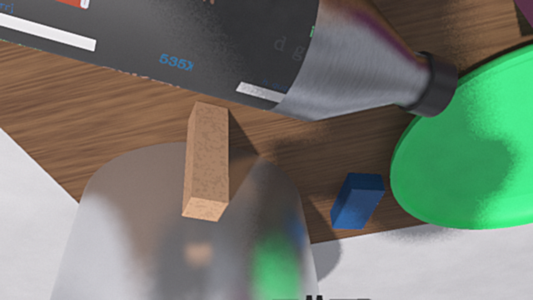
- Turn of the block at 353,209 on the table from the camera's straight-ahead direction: 12°
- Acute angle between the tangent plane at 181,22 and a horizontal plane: 23°
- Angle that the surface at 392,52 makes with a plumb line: 31°
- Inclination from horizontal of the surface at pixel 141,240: 88°
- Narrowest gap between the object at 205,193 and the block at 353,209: 10 centimeters
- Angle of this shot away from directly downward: 50°
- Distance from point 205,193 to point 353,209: 14 centimeters
